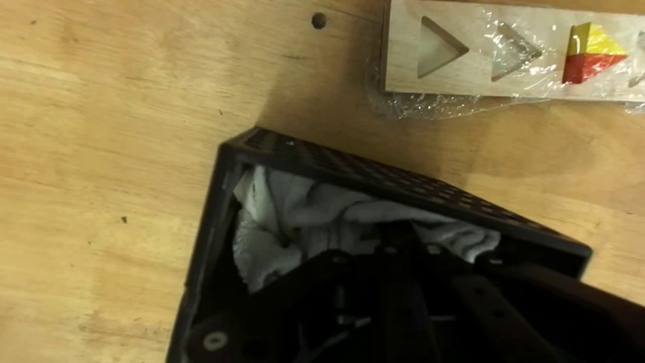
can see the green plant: false
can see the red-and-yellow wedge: true
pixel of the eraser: not found
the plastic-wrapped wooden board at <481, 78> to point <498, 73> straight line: 0.4 inches
